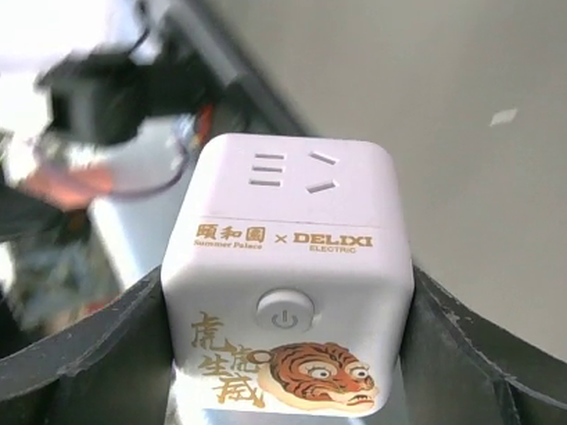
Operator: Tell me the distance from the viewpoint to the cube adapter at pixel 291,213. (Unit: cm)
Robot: 12.5cm
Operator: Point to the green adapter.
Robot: not in view
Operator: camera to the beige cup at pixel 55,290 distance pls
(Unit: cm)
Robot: no beige cup visible
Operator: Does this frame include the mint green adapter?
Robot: no
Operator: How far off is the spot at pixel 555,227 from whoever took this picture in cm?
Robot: 26.4cm
